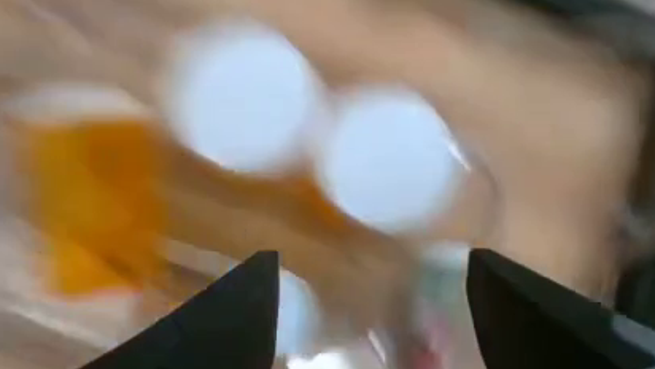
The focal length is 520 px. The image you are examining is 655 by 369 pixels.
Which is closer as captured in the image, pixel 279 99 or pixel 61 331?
pixel 279 99

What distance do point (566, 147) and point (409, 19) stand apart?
0.097m

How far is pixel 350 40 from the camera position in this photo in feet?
0.768

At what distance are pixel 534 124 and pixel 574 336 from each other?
0.197m

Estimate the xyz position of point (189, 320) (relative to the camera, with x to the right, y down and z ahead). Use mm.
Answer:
(-19, 19, 73)

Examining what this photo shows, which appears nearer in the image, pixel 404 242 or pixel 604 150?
pixel 404 242

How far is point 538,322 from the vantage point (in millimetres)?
75

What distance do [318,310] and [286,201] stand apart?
4.8 cm

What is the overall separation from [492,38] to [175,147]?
0.157m

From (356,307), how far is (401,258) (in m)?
0.029

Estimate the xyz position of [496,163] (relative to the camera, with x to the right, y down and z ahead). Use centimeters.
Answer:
(7.9, -1.0, 24.0)

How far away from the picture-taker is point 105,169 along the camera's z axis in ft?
0.684

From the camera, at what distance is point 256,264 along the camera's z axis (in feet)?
0.316

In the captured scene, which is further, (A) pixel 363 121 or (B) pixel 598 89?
(B) pixel 598 89

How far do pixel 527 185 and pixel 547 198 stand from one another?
1.2 centimetres

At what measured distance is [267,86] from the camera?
0.485ft

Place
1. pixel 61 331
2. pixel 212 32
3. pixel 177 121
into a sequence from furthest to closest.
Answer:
pixel 212 32 → pixel 61 331 → pixel 177 121

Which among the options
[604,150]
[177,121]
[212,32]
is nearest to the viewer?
[177,121]

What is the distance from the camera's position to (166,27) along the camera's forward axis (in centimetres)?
21.9

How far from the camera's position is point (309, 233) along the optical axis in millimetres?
221

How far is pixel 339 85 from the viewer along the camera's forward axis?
0.231 m

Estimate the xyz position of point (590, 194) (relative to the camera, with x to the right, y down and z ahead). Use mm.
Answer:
(127, 5, 246)

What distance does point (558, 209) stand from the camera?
24.3 cm
